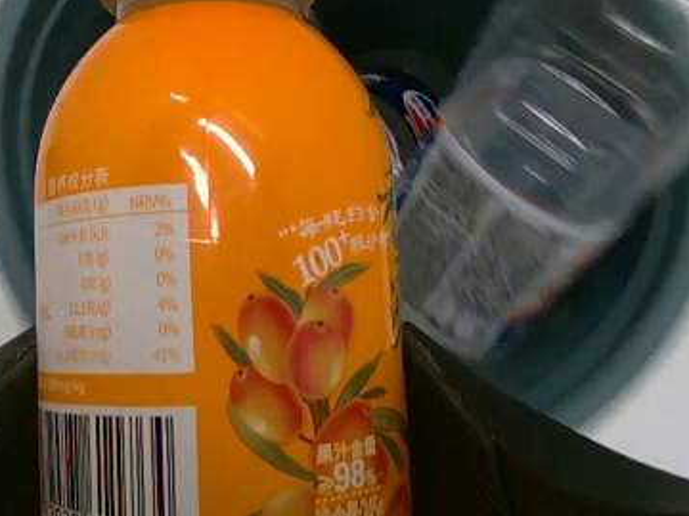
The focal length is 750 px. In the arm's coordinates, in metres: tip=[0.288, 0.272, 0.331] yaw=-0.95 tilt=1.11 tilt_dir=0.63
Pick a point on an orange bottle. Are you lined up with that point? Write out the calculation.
Orange bottle: at (221, 360)
Spot straight below the gripper: (231, 335)
Error right in the picture ≈ 0.001 m
Error up in the picture ≈ -0.008 m
Picture right, in the arm's axes = (cos(yaw), sin(yaw)) = (cos(-0.95), sin(-0.95)) = (0.582, -0.813)
Picture up, in the arm's axes = (-sin(yaw), cos(yaw)) = (0.813, 0.582)
Move = error right · picture right + error up · picture up = 0.001 · (0.582, -0.813) + (-0.008) · (0.813, 0.582) = (-0.006, -0.005) m
New position = tip + move = (0.288, 0.272) + (-0.006, -0.005) = (0.282, 0.267) m
Length of the move = √((-0.006)² + (-0.005)²) = 0.008 m
Lined up (within 0.02 m)? 0.008 < 0.02, so yes
